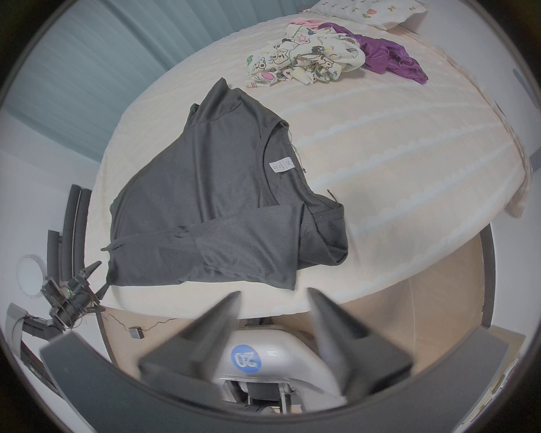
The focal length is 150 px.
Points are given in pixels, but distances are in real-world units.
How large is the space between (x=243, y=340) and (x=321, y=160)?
0.497 m

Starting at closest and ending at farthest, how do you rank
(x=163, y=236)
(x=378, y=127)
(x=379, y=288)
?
(x=379, y=288) < (x=378, y=127) < (x=163, y=236)

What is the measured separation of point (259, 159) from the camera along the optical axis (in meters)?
0.221

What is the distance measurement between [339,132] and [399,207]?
146 millimetres

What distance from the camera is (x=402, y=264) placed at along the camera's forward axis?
14.7cm

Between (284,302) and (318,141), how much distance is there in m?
0.242

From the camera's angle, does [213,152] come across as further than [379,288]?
Yes

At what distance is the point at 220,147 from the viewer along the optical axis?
253mm

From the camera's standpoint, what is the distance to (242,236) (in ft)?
0.629

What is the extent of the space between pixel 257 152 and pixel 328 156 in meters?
0.110

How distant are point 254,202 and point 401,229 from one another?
207 millimetres

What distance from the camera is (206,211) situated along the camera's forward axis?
0.729ft

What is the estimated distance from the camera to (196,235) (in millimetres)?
211

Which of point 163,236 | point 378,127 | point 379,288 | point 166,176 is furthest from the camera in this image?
point 166,176

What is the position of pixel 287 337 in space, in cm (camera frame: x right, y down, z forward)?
(4.6, 32.5, 32.5)

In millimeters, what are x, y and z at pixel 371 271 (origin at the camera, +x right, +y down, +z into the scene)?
(129, 69, 156)

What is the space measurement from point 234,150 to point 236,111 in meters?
0.113

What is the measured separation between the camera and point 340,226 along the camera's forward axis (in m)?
0.167

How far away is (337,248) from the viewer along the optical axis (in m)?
0.164

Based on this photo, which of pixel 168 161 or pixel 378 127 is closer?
pixel 378 127

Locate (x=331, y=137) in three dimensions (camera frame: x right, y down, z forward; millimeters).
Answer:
(98, -126, 205)

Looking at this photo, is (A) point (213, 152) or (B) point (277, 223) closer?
(B) point (277, 223)

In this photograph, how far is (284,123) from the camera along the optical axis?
220 mm
